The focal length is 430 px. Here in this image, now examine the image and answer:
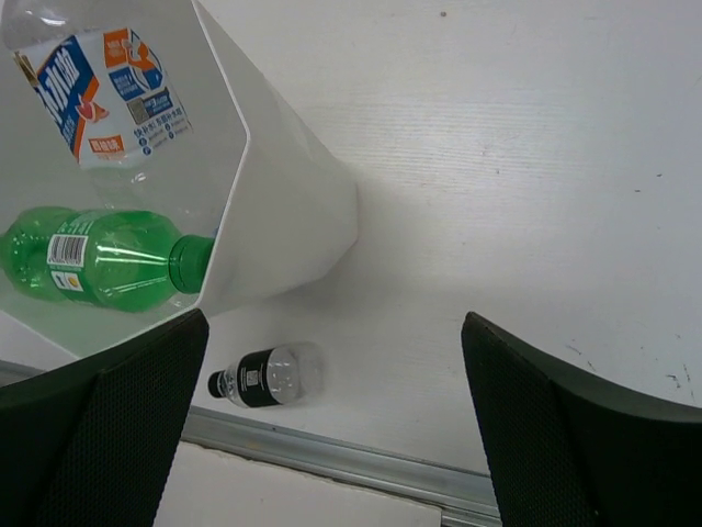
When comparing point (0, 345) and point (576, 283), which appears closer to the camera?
point (576, 283)

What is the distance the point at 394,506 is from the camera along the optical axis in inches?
18.52

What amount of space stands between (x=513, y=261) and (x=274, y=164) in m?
0.287

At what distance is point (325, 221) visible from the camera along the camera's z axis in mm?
362

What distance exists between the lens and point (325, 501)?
0.497 metres

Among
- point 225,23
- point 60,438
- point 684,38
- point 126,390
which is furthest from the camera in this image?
point 225,23

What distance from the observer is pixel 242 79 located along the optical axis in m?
0.219

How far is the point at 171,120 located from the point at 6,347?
0.634 m

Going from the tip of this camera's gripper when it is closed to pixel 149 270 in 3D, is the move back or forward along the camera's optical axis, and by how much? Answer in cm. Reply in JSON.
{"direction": "forward", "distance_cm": 7.8}

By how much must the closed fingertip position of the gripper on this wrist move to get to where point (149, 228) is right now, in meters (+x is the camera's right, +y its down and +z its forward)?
(-0.105, -0.039, 0.086)

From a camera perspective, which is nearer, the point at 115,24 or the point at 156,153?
the point at 115,24

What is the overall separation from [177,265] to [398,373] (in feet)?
1.008

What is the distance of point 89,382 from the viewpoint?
8.5 centimetres

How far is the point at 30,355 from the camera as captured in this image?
65.8 cm

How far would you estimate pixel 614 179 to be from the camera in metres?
0.402

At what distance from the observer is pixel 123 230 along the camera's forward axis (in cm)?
23.1

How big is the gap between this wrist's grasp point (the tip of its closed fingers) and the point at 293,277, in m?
0.209

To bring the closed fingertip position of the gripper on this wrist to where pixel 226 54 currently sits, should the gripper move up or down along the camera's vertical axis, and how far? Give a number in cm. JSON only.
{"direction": "up", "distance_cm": 12.4}

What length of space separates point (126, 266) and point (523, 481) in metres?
0.211

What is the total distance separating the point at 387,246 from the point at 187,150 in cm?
24.8

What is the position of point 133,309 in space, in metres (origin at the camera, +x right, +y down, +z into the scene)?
(-0.124, 0.022, 0.242)

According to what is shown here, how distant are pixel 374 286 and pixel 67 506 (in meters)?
0.409

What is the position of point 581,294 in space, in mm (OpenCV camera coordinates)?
(223, 24, 412)

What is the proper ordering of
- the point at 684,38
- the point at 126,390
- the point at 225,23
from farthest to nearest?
the point at 225,23 → the point at 684,38 → the point at 126,390

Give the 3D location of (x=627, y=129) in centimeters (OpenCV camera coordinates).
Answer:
(25.9, -13.2, 39.8)

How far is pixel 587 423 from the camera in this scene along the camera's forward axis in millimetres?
69

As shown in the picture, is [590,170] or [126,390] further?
[590,170]
